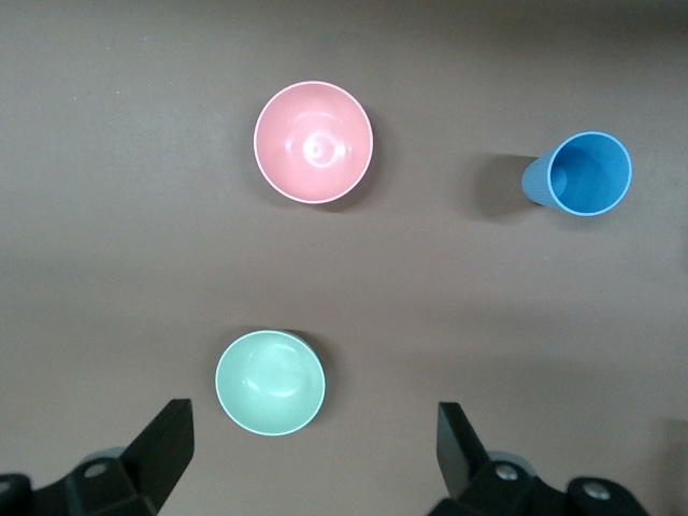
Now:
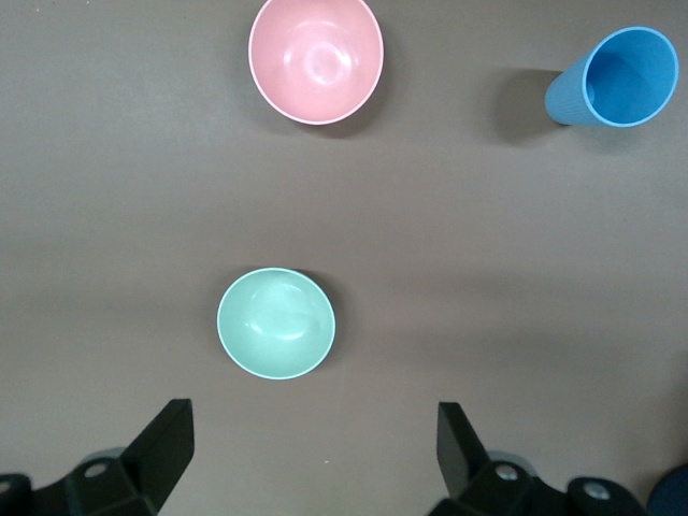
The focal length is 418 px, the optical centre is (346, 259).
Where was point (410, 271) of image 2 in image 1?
[397, 335]
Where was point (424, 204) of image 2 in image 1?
[411, 273]
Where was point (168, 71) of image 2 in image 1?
[182, 150]
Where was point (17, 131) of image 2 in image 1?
[46, 199]
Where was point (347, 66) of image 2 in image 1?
[341, 151]
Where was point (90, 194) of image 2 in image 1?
[106, 256]
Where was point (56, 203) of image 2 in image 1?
[75, 264]
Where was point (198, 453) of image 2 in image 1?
[191, 505]
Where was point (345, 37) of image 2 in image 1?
[340, 126]
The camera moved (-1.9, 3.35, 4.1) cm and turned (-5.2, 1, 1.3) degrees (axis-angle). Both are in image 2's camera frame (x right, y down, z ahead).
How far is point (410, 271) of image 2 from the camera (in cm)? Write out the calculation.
Match in image 1: (397, 335)
Lens distortion: small
Corrected for the turn = (397, 335) rotated by (5.2, -1, -1.3) degrees = (390, 295)
Parallax in y = 295 - 271 = 24 px
Pixels from centre = 295 - 259 = 36 px
Depth = (focal length * move down - pixels from centre * move ahead) / parallax = (418 * 3.35 - 36 * 4.1) / 24 = (1400.3 - 147.6) / 24 = 1252.7 / 24 = 52.2 cm
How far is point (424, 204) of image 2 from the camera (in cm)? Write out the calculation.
Match in image 1: (411, 273)
Lens distortion: small
Corrected for the turn = (411, 273) rotated by (5.2, -1, -1.3) degrees = (403, 234)
Parallax in y = 234 - 204 = 30 px
Pixels from centre = 234 - 259 = -25 px
Depth = (focal length * move down - pixels from centre * move ahead) / parallax = (418 * 3.35 - (-25) * 4.1) / 30 = (1400.3 - (-102.5)) / 30 = 1502.8 / 30 = 50.1 cm
